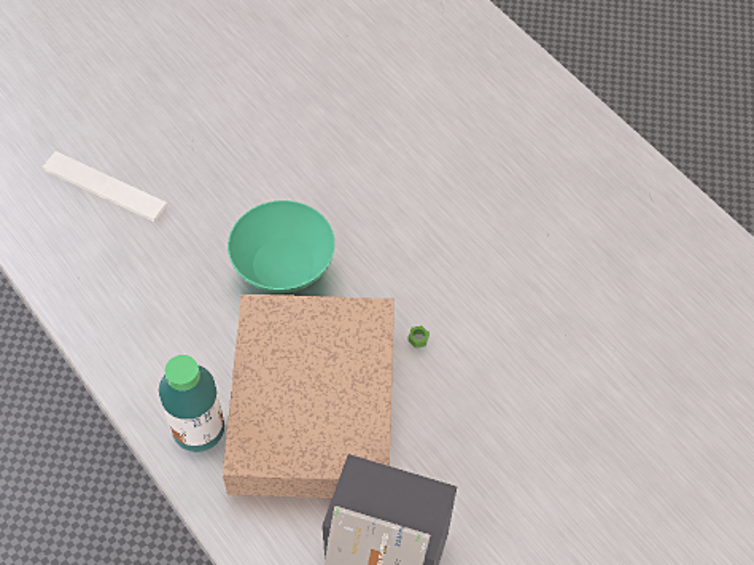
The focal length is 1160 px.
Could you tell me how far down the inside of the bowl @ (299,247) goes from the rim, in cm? 3.7 cm
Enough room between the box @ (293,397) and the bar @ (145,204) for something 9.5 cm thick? yes
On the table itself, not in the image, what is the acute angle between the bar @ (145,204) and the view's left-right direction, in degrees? 28°
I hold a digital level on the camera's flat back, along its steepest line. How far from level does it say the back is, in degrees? 32°
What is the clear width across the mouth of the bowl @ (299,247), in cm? 10.8 cm
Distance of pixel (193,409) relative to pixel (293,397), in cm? 10.3 cm
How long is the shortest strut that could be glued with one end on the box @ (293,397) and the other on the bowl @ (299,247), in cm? 1.0 cm
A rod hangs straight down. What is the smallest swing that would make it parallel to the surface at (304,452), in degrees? 90°
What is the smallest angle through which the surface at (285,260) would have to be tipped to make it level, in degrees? 0°
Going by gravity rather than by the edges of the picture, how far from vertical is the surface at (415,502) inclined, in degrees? 90°
